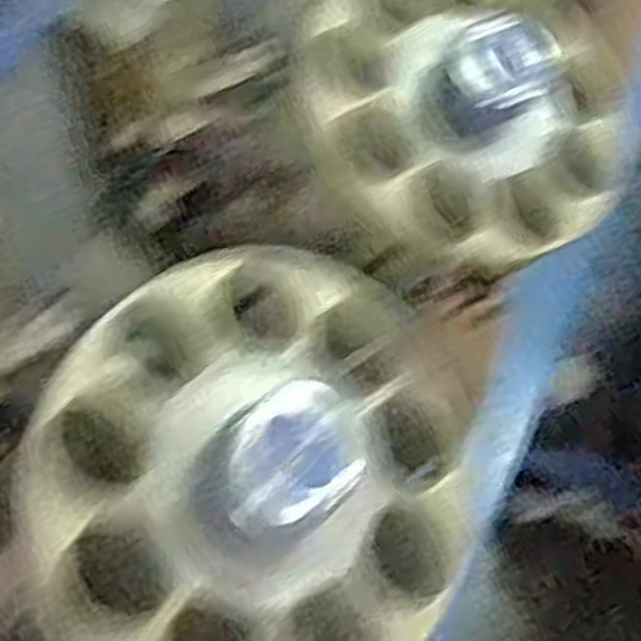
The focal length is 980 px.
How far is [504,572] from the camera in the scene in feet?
4.373

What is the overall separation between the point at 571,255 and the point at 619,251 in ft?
0.226

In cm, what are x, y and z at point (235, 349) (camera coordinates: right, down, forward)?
(-5.1, 1.5, 59.4)

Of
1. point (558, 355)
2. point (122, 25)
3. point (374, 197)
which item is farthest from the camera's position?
point (558, 355)

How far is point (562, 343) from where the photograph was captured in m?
1.289

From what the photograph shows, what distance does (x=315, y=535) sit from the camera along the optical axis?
57.2cm

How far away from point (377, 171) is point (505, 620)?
32.80 inches

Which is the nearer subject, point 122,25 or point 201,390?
point 201,390

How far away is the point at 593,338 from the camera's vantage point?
130.2cm

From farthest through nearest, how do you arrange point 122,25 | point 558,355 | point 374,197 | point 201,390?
point 558,355
point 122,25
point 374,197
point 201,390

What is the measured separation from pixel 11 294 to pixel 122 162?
7.53 inches

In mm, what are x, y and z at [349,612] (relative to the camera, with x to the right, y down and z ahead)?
(16, 158, 569)

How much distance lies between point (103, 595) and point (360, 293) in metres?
0.227

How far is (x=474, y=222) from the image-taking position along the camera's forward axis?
66.8 centimetres

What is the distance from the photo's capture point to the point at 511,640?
51.11 inches

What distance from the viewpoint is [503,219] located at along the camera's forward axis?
67.3 cm

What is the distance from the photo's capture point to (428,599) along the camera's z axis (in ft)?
1.938

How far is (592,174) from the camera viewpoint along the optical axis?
2.392 ft

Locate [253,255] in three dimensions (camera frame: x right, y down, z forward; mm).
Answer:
(-42, -42, 613)

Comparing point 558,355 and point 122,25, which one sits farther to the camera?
point 558,355

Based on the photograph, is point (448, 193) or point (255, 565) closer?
point (255, 565)

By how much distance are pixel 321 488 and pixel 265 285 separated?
0.450ft

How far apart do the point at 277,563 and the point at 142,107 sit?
445mm
